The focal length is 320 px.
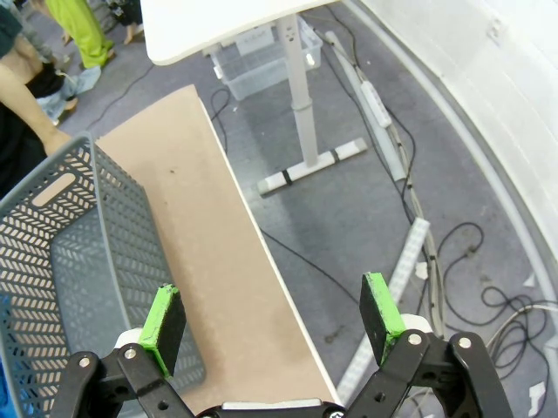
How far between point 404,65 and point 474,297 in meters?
1.212

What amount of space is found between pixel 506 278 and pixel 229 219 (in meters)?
1.270

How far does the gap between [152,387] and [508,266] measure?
144.4 cm

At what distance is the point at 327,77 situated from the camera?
1521mm

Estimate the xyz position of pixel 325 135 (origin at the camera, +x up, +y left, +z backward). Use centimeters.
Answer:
(37.9, -21.8, -141.5)

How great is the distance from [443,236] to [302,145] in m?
0.683

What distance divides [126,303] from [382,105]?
55.92 inches

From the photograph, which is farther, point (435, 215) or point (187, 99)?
point (435, 215)

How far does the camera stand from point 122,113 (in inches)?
65.95

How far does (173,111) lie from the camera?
44.0cm

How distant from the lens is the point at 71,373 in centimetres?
7.3

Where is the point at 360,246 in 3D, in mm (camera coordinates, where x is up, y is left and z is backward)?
(-115, -330, -1237)

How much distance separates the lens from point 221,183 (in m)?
0.384

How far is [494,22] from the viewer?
30.38 inches

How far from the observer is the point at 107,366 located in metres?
0.083

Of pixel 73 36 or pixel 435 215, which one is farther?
pixel 73 36

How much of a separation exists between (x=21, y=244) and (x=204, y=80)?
1.526m

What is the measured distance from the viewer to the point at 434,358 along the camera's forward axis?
0.083 meters

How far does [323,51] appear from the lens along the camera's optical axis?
1585 millimetres

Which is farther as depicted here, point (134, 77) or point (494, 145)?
point (134, 77)

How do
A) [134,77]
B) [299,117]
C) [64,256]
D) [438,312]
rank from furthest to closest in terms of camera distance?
[134,77]
[438,312]
[299,117]
[64,256]

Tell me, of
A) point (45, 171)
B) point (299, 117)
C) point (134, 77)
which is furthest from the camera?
point (134, 77)

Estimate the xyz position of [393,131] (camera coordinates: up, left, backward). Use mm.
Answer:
(400, -534, -1361)
